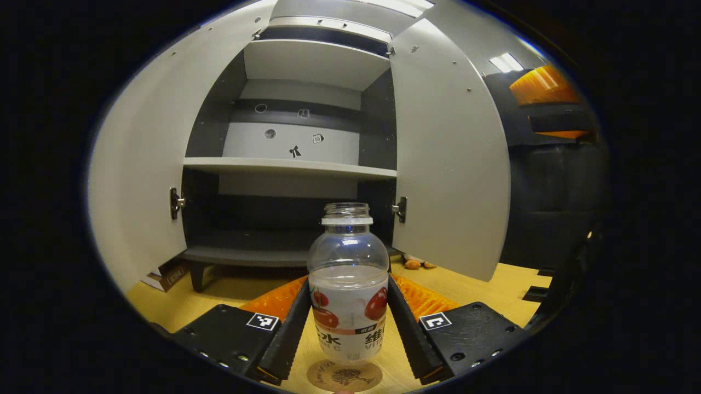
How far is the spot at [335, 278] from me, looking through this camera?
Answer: 9.9 centimeters, roughly.
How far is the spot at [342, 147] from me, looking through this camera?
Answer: 57.6 centimeters, roughly.
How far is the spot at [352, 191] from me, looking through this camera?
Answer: 57.9 centimeters, roughly.
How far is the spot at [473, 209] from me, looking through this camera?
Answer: 19.4 centimeters, roughly.
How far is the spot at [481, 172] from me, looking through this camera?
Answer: 18.2 centimeters, roughly.
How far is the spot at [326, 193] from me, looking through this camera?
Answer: 55.0 centimeters, roughly.
